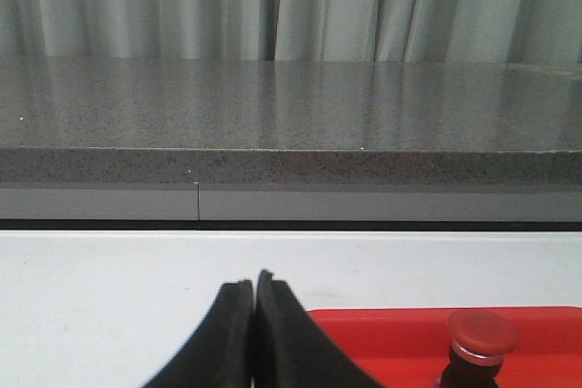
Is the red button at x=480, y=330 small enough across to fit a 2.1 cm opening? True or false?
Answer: False
